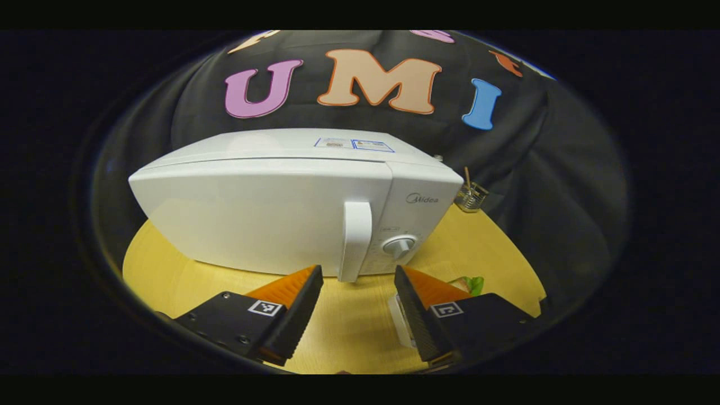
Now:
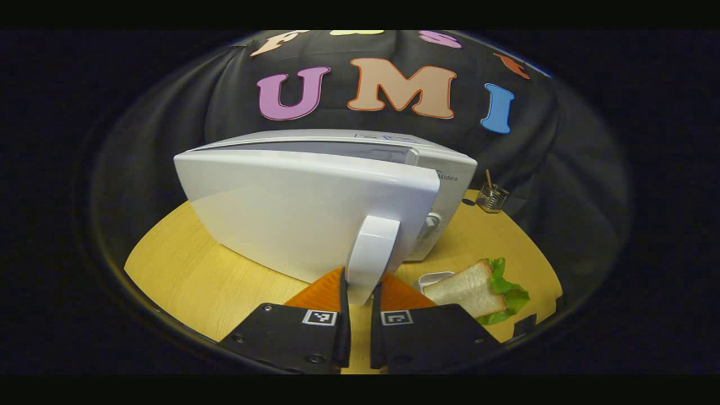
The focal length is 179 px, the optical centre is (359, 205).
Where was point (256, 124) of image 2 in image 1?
[222, 123]
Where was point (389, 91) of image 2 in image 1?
[365, 85]
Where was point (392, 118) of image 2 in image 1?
[366, 114]
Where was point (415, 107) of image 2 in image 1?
[392, 101]
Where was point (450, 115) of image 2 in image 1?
[429, 110]
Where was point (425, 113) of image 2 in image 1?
[402, 108]
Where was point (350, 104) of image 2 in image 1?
[320, 99]
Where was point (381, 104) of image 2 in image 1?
[355, 99]
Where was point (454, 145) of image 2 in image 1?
[431, 142]
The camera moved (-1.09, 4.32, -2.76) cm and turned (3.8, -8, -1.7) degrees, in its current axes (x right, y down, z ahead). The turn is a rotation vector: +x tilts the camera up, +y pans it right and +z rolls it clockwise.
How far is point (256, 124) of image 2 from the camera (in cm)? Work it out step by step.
In image 1: (222, 123)
Lens distortion: too large to triangulate
Depth ≈ 57.8 cm
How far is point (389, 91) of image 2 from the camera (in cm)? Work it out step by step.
In image 1: (365, 85)
Lens distortion: too large to triangulate
Depth ≈ 47.6 cm
